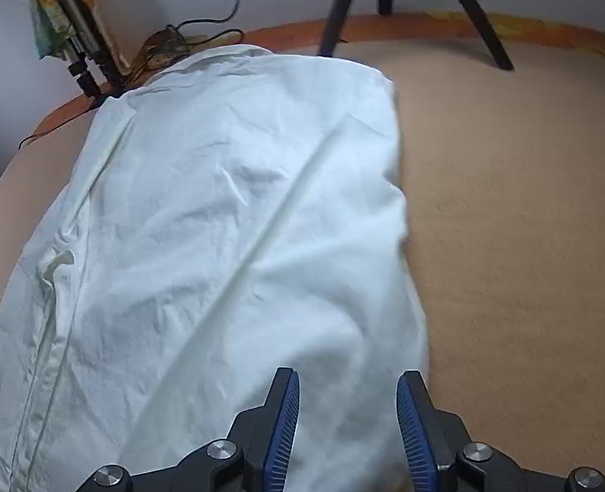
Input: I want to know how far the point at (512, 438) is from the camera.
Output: About 13.2cm
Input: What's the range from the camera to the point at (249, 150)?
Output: About 26.3cm
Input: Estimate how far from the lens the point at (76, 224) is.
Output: About 29.0cm
